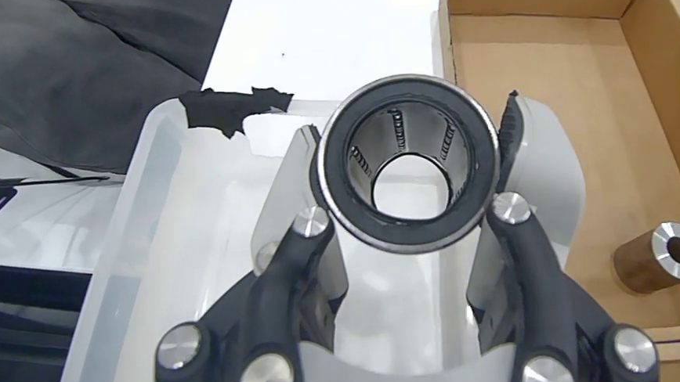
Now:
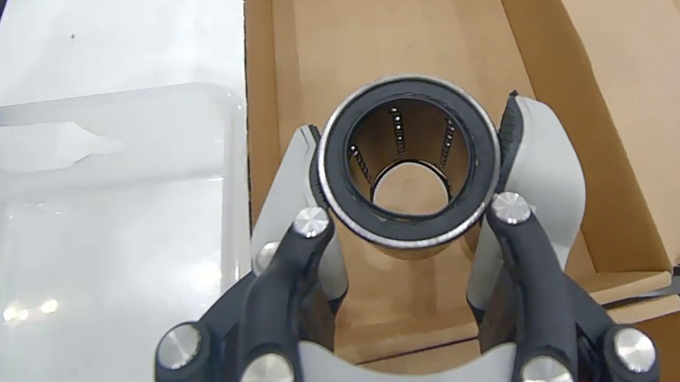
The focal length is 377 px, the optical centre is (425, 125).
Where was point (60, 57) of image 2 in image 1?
[271, 70]
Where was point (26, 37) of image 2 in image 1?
[242, 50]
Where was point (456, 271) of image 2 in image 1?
[606, 297]
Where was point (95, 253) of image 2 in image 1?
hidden
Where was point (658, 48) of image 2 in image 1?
out of view
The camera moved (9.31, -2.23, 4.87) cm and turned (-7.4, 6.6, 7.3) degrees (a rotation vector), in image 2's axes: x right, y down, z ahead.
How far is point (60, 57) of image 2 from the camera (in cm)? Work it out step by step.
Same point in image 1: (271, 70)
Lens distortion: too large to triangulate
Depth ≈ 28.4 cm
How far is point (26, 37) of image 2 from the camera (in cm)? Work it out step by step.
Same point in image 1: (242, 50)
Lens distortion: too large to triangulate
Depth ≈ 28.7 cm
